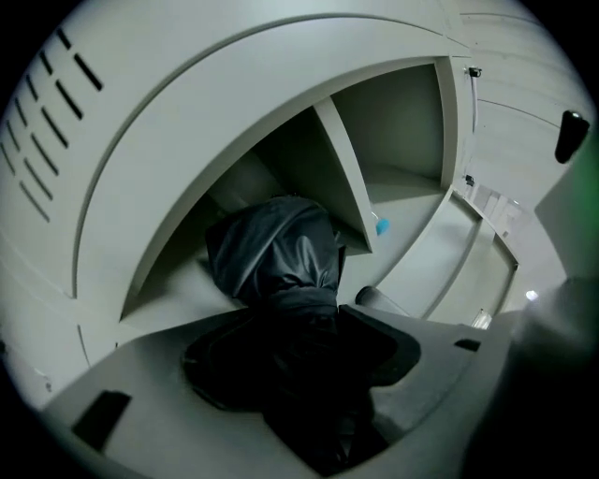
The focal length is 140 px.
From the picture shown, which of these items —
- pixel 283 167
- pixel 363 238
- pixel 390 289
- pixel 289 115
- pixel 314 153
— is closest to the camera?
pixel 289 115

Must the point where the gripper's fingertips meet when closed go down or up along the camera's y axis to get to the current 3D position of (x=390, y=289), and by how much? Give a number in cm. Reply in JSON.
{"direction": "down", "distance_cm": 3.5}

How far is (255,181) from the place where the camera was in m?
0.419

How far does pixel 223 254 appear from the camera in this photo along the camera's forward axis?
3.99 inches

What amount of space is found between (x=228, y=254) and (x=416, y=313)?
28.4cm

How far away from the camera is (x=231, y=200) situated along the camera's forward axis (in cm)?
41.4

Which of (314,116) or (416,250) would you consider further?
(416,250)

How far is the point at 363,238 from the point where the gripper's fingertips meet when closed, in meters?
0.223

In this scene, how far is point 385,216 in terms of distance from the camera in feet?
0.932

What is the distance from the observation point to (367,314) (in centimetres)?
8.3

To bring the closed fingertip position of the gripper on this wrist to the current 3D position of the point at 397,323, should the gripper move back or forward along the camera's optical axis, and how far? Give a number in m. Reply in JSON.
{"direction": "back", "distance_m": 0.045}

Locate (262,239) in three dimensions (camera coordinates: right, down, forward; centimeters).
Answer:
(-2.7, 0.1, 9.7)

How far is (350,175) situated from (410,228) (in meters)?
0.195

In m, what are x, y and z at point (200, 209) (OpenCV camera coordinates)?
(-0.232, -0.068, 0.284)

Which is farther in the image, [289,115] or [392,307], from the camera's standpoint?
[392,307]

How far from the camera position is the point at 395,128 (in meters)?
0.241

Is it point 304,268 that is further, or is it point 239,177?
point 239,177

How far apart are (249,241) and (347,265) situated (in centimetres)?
22.4

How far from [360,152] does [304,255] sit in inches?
18.04

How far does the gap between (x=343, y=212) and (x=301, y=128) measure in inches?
6.51

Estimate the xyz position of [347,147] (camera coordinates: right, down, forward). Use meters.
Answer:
(0.045, -0.088, 0.119)

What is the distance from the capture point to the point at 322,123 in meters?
0.098

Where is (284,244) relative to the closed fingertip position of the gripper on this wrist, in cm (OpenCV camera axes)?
(-2.0, -4.9, -1.1)

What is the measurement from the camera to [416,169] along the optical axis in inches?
10.95

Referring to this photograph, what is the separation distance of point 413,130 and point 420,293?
32.7 centimetres

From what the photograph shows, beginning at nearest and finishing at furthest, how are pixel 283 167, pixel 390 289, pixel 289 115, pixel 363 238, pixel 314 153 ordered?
pixel 289 115
pixel 314 153
pixel 390 289
pixel 363 238
pixel 283 167

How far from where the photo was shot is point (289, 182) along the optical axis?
0.429m
